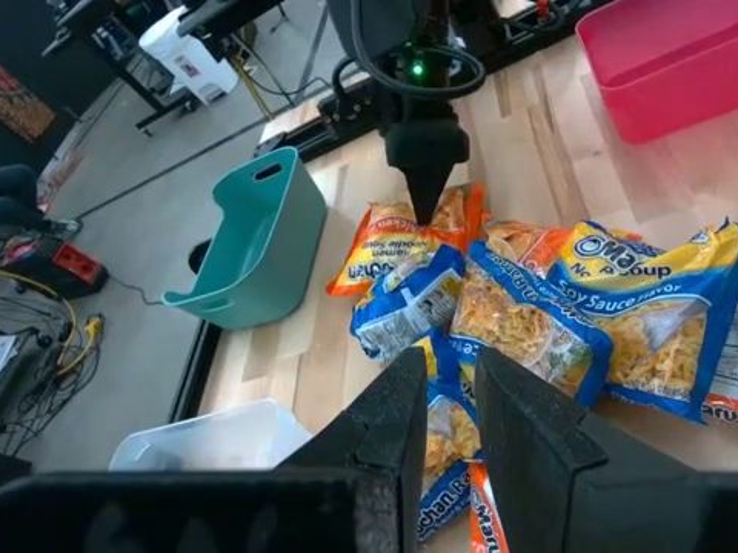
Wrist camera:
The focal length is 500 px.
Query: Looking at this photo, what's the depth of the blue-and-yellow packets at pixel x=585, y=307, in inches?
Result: Somewhere near 10.9 inches.
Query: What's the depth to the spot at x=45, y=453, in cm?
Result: About 237.8 centimeters from the camera.
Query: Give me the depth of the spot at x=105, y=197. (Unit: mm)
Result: Close to 4155 millimeters.
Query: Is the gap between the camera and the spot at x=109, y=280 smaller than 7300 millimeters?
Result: yes
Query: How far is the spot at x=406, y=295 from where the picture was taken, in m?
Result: 0.347 meters from the camera.
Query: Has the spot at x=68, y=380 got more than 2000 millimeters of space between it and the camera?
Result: yes
